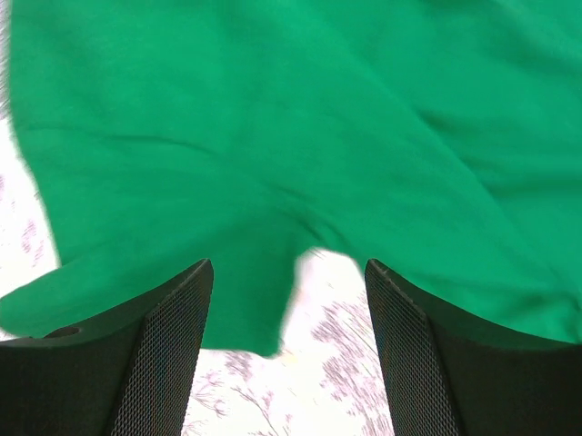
Robot, how far forward along the tool axis is the cloth at pixel (243, 135) from your fingertips? Measure in centimetres. Number only. Answer: 9.7
How much do the fingers need to go left or right to get in line with the cloth at pixel (243, 135)? Measure in centimetres. Number only. Use signs: + is right. Answer: -2.8
